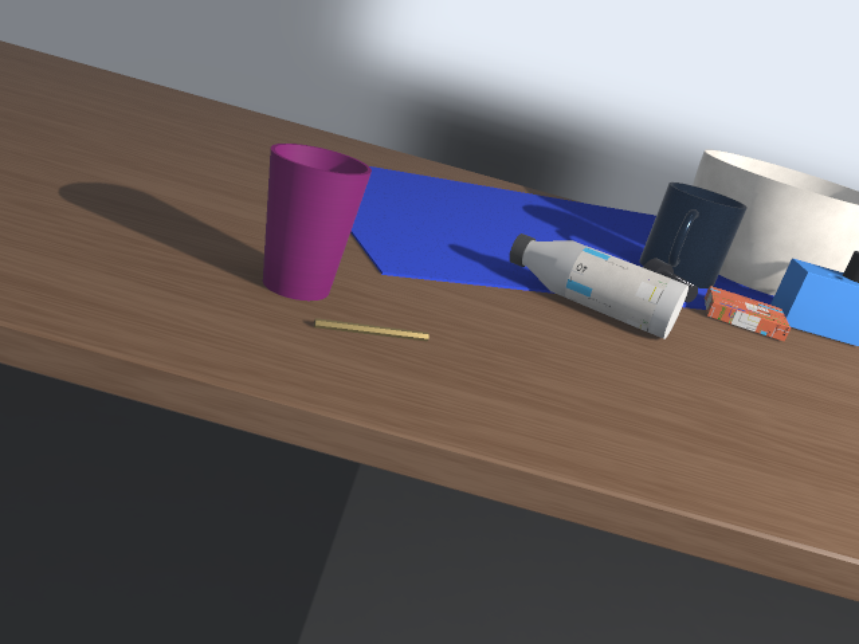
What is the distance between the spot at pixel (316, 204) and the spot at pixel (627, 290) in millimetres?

296 millimeters

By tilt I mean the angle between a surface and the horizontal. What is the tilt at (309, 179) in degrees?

84°

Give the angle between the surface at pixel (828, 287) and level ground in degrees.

89°

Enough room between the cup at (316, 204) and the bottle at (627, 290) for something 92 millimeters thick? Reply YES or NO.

YES

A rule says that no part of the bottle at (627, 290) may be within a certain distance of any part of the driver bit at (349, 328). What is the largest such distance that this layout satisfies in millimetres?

191 millimeters

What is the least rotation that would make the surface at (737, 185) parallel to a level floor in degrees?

88°

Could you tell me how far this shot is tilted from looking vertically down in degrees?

68°

